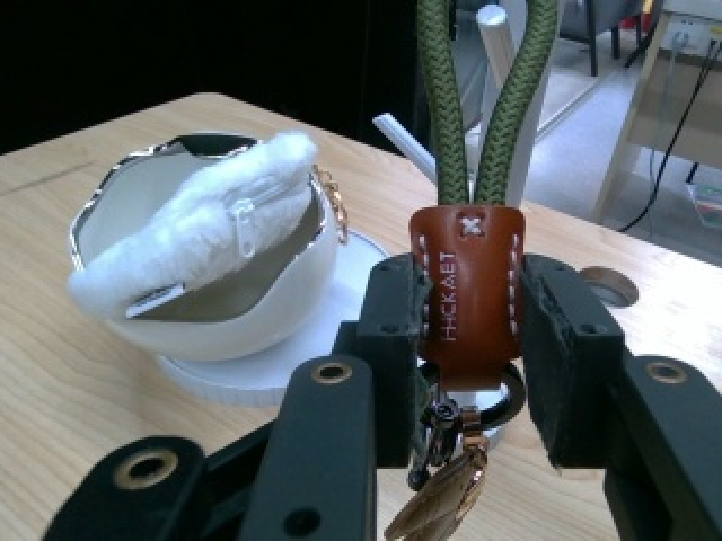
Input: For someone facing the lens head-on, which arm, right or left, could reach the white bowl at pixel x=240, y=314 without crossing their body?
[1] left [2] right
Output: 2
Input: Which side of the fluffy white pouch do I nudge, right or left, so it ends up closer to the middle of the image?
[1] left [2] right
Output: 1
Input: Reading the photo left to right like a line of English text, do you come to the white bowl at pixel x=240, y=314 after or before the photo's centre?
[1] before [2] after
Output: 1
